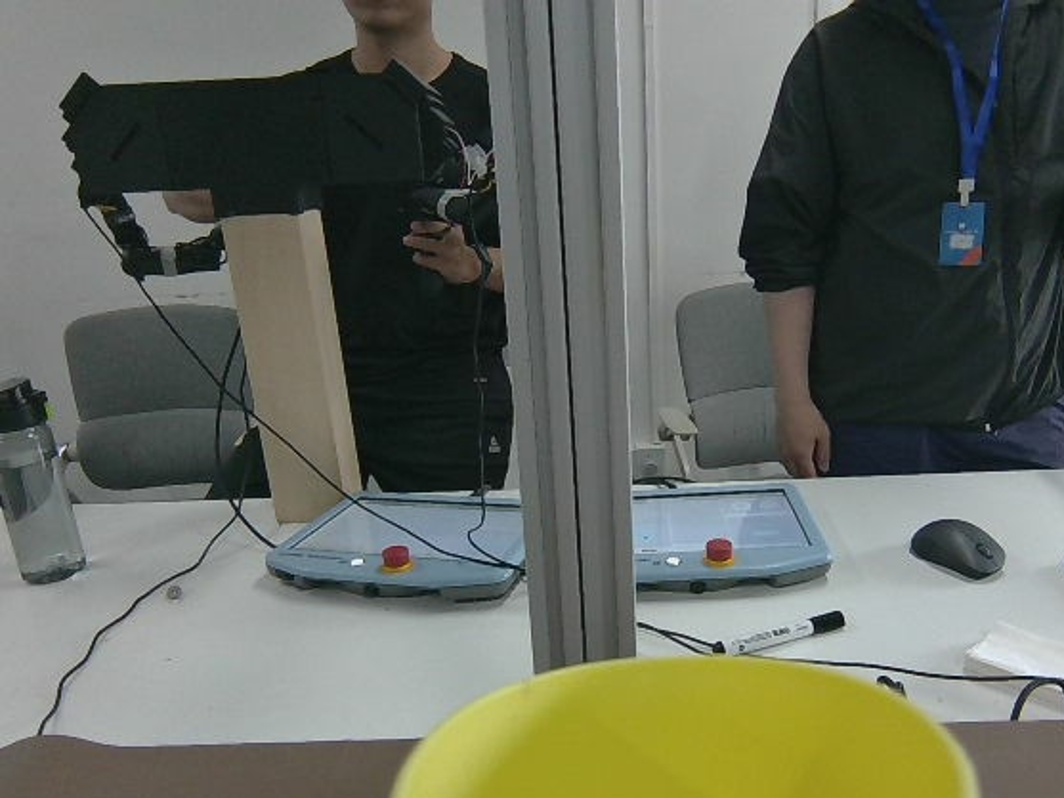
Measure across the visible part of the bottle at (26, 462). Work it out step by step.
Actual size: about 23.6 cm
Opposite edges: (7, 381), (54, 580)
Size in pixels = sqrt((54 - 7)^2 + (580 - 381)^2) = 204 px
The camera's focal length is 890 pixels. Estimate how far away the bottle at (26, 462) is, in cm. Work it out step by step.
Distance from the camera = focal length * actual size / size in pixels = 890 * 23.6 / 204 = 103.0 cm
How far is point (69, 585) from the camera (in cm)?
103.3
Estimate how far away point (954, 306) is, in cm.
127.4
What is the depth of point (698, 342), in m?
2.084
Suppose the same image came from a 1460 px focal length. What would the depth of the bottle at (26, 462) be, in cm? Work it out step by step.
Distance from the camera = focal length * actual size / size in pixels = 1460 * 23.6 / 204 = 168.9 cm
